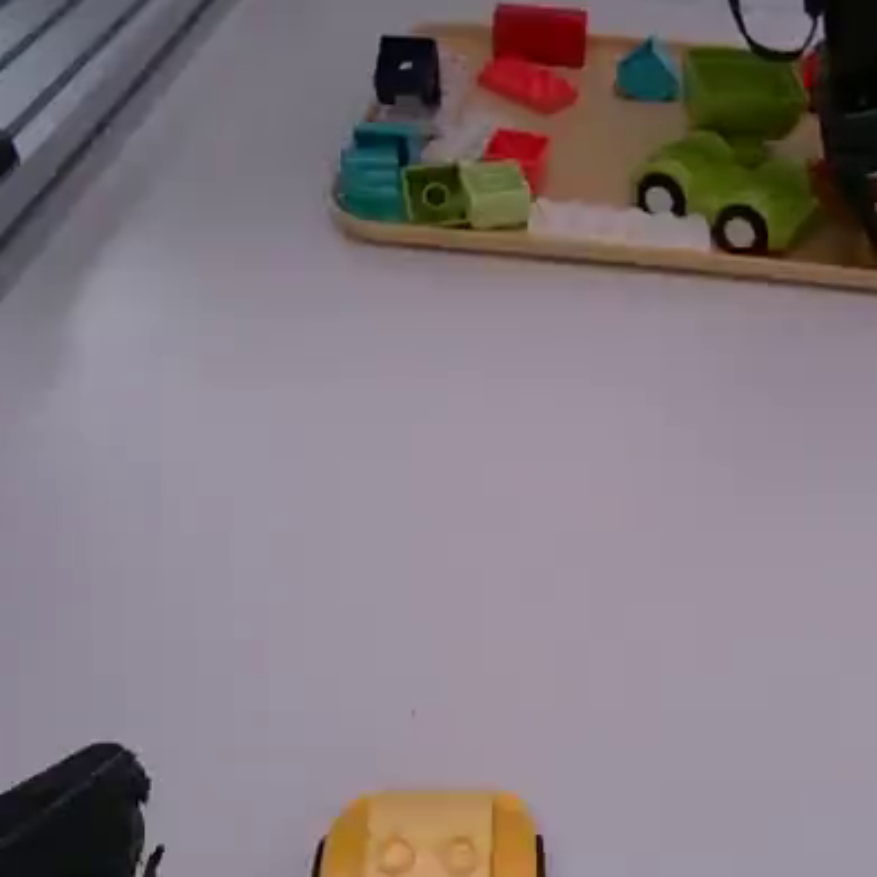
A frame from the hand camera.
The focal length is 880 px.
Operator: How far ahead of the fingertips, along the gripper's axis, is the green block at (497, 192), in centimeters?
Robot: 39.7
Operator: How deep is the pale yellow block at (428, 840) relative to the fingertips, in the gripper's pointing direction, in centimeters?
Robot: 8.6
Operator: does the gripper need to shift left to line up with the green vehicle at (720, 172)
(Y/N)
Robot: N.
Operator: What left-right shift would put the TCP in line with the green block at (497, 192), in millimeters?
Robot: left: 33
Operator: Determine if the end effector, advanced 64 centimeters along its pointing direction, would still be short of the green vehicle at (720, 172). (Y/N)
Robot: N.
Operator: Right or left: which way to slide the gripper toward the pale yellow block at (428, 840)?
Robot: left
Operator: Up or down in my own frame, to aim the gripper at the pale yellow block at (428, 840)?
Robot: down
